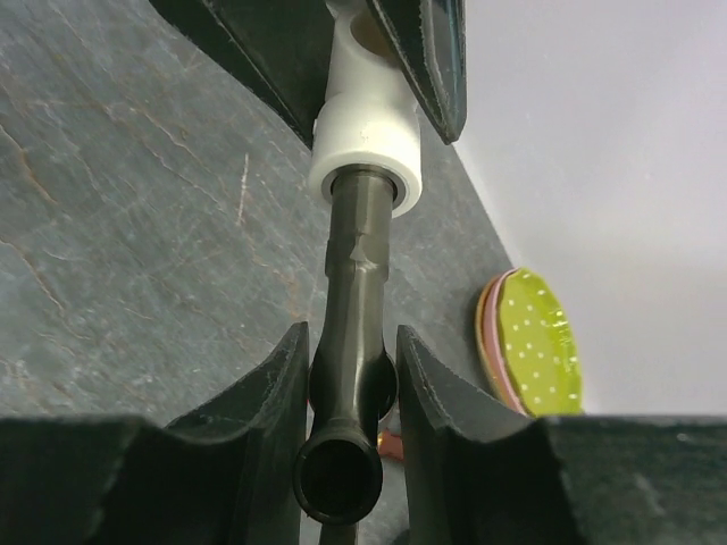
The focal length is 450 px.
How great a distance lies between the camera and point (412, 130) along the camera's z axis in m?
0.143

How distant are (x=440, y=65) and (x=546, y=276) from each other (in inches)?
23.37

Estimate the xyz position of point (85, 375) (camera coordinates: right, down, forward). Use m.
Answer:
(-0.143, 0.053, 0.228)

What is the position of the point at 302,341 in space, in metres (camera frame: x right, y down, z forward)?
(-0.017, 0.019, 0.127)

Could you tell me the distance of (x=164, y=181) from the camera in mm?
295

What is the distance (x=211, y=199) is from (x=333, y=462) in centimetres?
25.6

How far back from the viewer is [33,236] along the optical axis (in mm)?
231

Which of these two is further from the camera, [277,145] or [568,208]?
[568,208]

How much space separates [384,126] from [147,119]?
0.234 m

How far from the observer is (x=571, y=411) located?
1.749 feet

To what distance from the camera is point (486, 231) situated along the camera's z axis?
24.63 inches

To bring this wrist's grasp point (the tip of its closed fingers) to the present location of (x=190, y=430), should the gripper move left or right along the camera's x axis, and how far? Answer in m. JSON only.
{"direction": "left", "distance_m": 0.024}

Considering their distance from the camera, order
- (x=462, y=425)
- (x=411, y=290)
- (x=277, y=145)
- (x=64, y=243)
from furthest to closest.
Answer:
1. (x=411, y=290)
2. (x=277, y=145)
3. (x=64, y=243)
4. (x=462, y=425)

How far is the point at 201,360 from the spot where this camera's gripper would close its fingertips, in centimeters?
16.2

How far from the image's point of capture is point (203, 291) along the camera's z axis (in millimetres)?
290

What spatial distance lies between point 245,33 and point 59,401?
195 millimetres

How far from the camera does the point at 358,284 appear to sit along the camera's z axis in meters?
0.124

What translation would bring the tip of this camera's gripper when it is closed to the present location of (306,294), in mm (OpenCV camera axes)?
(-42, -4, 203)

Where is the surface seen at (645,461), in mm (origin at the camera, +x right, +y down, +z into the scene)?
(21, 14, 32)

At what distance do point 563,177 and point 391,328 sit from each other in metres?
0.359

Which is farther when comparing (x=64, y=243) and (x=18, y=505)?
(x=64, y=243)

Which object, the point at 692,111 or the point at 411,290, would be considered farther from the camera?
the point at 692,111

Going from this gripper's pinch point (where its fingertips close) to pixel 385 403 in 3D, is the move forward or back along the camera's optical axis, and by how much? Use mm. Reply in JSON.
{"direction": "back", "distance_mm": 31}

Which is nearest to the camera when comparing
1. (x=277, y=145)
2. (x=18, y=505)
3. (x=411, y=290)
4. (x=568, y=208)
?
(x=18, y=505)

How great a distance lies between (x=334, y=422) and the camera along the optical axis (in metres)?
0.105

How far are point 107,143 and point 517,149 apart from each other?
0.518m

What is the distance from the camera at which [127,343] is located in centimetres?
24.7
